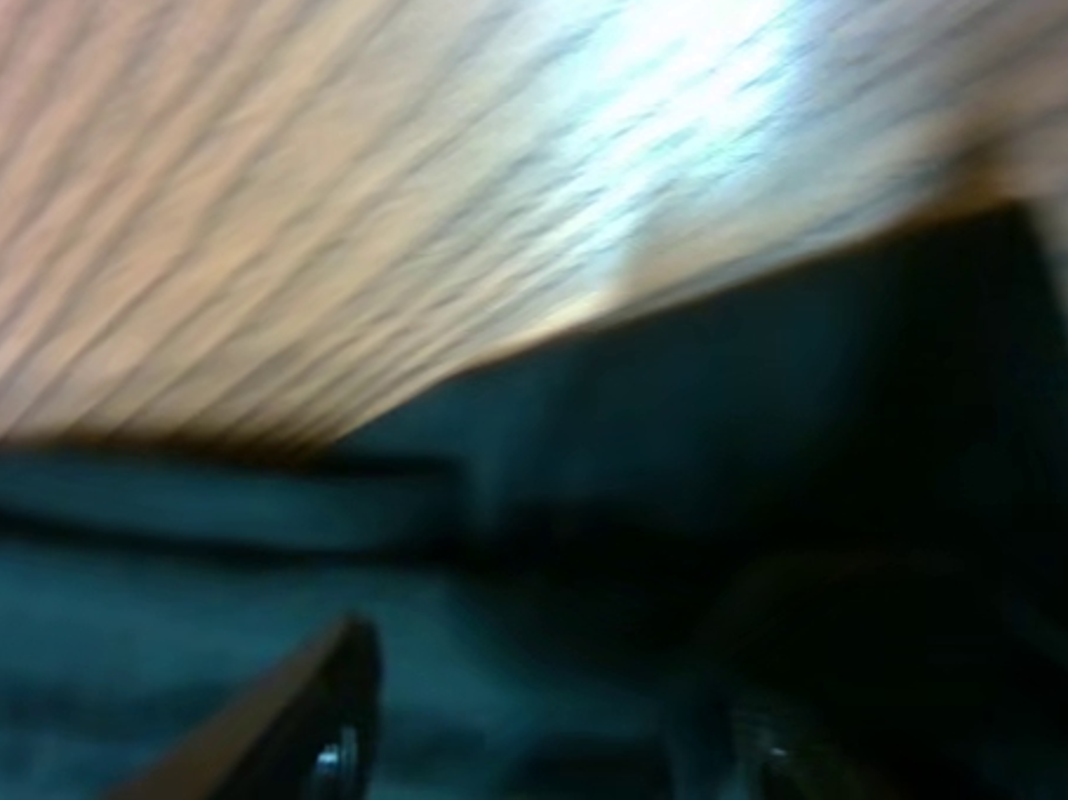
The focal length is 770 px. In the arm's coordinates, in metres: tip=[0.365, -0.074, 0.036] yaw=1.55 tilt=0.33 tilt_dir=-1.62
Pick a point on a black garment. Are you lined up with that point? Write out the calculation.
Black garment: pixel (761, 502)
Where the gripper would land: (629, 490)
Offset right in the image: about 0.022 m
Offset up in the image: about 0.002 m
Image right, in the arm's axes = (cos(yaw), sin(yaw)) = (cos(1.55), sin(1.55)) = (0.021, 1.000)
Image up, in the arm's axes = (-sin(yaw), cos(yaw)) = (-1.000, 0.021)
Move = offset right * image right + offset up * image up = 0.022 * (0.021, 1.000) + 0.002 * (-1.000, 0.021) = (-0.002, 0.022) m
New position = tip + move = (0.365, -0.074) + (-0.002, 0.022) = (0.363, -0.052) m
Length of the move = sqrt((-0.002)^2 + 0.022^2) = 0.022 m
Lined up (within 0.02 m)? 0.022 >= 0.02, so no
